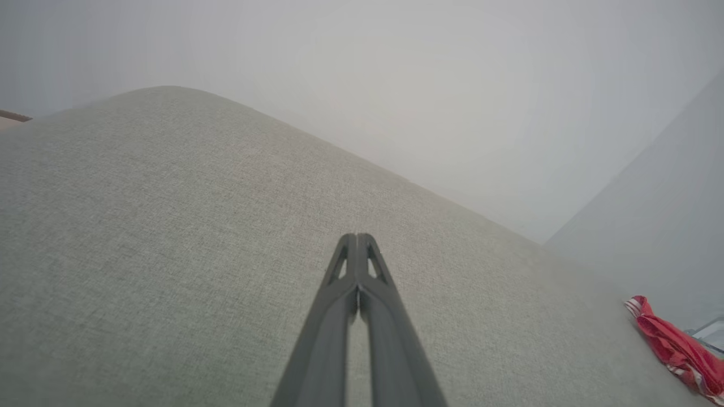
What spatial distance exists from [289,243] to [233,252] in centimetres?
4.7

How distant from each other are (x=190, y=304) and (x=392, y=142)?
1.924ft

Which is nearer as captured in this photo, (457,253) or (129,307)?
(129,307)

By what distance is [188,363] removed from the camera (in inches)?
6.25

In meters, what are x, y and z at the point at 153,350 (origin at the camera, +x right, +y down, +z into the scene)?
(-0.121, 0.079, 0.156)

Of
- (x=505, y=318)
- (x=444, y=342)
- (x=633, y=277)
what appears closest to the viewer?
(x=444, y=342)

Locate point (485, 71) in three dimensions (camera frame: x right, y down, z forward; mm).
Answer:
(260, -306, 583)

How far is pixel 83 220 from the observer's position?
0.19 meters

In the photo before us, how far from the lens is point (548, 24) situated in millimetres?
526

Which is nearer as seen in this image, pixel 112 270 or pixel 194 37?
pixel 112 270

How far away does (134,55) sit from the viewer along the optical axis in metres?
0.61

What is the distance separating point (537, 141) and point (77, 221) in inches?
31.39

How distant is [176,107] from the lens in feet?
1.19

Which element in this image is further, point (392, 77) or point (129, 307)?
point (392, 77)

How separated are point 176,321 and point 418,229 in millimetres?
271

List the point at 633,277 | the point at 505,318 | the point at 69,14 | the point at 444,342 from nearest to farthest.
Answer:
the point at 444,342, the point at 505,318, the point at 69,14, the point at 633,277

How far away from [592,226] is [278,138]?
35.36 inches

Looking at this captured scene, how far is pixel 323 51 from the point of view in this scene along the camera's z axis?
584 millimetres

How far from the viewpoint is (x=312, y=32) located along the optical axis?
565 mm

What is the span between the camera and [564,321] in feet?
1.14

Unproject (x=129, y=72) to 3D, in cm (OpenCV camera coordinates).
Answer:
(-55.1, -33.8, 62.7)

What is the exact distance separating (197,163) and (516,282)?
40.9 centimetres

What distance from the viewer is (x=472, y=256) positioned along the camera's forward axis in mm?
367
